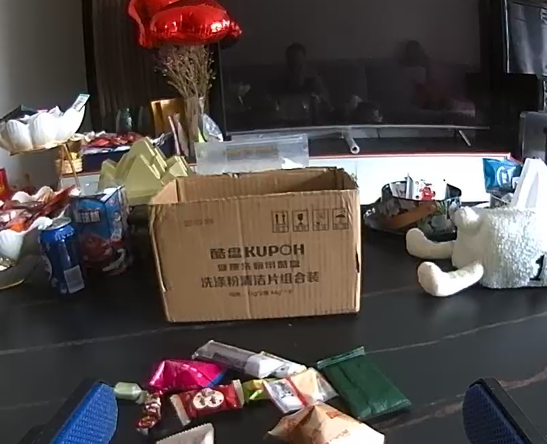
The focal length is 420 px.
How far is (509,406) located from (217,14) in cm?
171.2

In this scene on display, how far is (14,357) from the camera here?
43.6cm

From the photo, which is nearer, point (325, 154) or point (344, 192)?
point (344, 192)

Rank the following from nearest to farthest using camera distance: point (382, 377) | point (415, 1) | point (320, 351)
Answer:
point (382, 377) < point (320, 351) < point (415, 1)

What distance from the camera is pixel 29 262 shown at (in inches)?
28.15

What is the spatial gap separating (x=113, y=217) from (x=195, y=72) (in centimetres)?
132.4

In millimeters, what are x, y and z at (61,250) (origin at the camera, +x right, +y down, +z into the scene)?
(-307, 37, 555)

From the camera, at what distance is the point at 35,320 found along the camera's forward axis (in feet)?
1.710

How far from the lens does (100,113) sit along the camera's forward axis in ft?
6.614

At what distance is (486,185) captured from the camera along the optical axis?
698mm

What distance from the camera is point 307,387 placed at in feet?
1.184

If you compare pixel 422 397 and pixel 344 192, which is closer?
pixel 422 397

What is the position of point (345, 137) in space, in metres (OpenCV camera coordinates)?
(0.318, -0.379, 1.846)

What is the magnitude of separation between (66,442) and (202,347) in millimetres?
362

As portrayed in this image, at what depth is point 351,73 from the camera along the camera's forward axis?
5.835 feet

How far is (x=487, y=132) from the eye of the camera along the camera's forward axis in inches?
70.40

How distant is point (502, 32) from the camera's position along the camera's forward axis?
1.536 meters

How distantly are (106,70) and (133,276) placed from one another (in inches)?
66.09

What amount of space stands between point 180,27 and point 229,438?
1557mm

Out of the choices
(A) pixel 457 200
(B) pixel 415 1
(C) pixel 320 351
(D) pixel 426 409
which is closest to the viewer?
(D) pixel 426 409

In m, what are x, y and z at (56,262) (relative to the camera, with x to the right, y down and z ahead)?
(-0.317, 0.054, 0.556)

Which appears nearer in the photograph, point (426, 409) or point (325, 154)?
point (426, 409)

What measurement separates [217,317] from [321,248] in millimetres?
149
